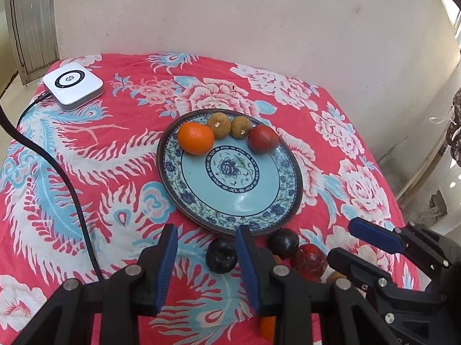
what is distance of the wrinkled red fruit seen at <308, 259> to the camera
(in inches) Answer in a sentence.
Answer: Seen from the camera, the wrinkled red fruit seen at <308, 259> lies at a depth of 5.8 inches.
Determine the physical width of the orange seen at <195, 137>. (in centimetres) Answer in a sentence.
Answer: The real width of the orange seen at <195, 137> is roughly 3.4 centimetres.
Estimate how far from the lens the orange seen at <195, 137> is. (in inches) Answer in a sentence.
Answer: The orange seen at <195, 137> appears at a camera distance of 7.3 inches.
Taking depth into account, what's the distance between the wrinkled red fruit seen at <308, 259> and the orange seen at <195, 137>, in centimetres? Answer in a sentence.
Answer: The vector from the wrinkled red fruit seen at <308, 259> to the orange seen at <195, 137> has a length of 14.4 centimetres.
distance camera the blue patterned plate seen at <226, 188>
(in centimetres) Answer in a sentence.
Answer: From the viewpoint of this photo, the blue patterned plate seen at <226, 188> is 19.4 centimetres away.
